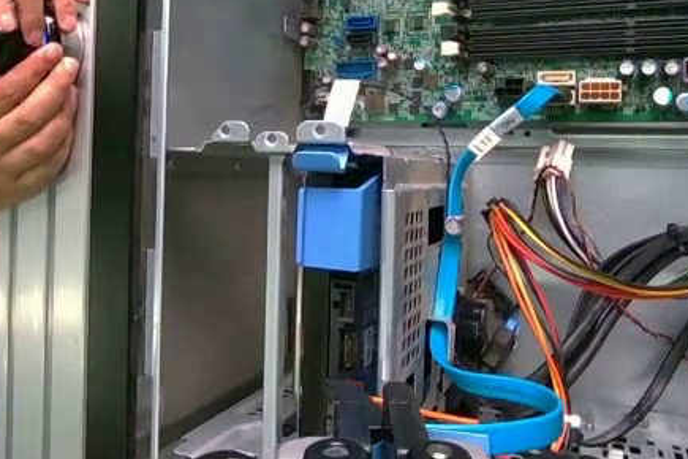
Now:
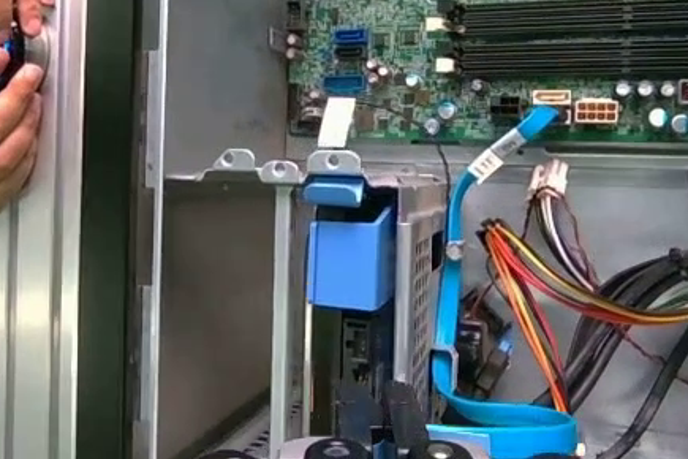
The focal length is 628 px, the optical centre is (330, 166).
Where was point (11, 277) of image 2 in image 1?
[49, 259]
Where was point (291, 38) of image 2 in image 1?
[305, 26]
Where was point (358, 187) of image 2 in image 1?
[342, 155]
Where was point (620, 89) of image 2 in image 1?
[624, 68]
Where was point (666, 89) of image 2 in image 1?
[670, 67]
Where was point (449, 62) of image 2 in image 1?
[455, 45]
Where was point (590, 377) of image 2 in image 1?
[588, 351]
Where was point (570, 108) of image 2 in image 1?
[574, 88]
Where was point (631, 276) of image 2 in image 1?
[631, 252]
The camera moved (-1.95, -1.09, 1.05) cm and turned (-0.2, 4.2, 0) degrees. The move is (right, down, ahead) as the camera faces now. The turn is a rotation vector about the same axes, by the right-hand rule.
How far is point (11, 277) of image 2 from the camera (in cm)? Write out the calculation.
Match in image 1: (49, 259)
Lens distortion: small
With the camera's turn undone = (49, 259) rotated by (0.2, -4.2, 0) degrees = (-8, 260)
Disparity in x = -8 - 11 = -19 px
Pixels from centre = -8 - 330 = -338 px
Depth = (focal length · move right - pixels from centre · move ahead) / disparity = (628 · (-1.95) - (-338) · 1.05) / (-19) = (-1224.6 - (-354.9)) / (-19) = -869.7 / (-19) = 45.8 cm
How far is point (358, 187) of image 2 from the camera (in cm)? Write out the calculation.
Match in image 1: (342, 155)
Lens distortion: small
With the camera's turn undone = (342, 155) rotated by (0.2, -4.2, 0) degrees = (296, 153)
Disparity in x = 296 - 358 = -62 px
Pixels from centre = 296 - 330 = -34 px
Depth = (focal length · move right - pixels from centre · move ahead) / disparity = (628 · (-1.95) - (-34) · 1.05) / (-62) = (-1224.6 - (-35.7)) / (-62) = -1188.9 / (-62) = 19.2 cm
